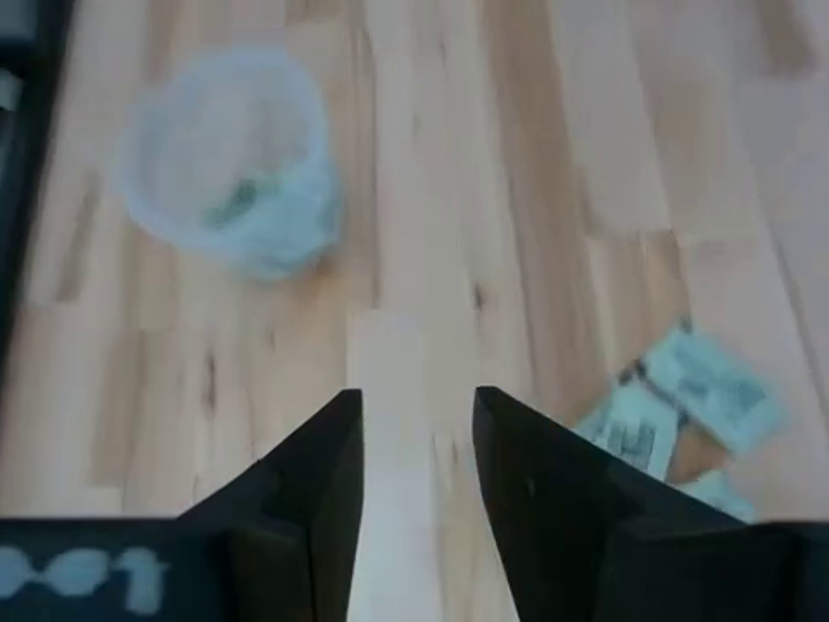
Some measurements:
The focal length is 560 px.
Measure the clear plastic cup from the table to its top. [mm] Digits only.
87
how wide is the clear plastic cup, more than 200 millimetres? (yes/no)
no
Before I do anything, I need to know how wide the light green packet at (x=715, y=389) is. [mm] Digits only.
35
